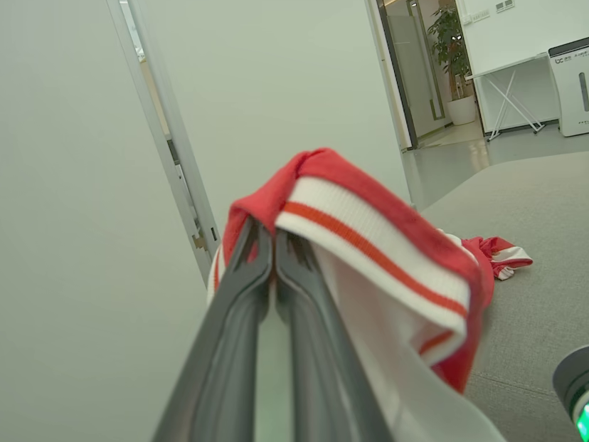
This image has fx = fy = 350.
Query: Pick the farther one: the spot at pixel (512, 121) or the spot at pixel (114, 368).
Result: spot at pixel (512, 121)
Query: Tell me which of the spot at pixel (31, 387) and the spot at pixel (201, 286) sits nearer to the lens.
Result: spot at pixel (31, 387)
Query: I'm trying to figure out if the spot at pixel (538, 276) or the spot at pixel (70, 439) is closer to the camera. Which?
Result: spot at pixel (538, 276)
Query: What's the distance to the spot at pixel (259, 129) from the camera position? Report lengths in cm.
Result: 97.2
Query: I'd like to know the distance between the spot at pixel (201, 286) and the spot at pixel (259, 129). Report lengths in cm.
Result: 45.5
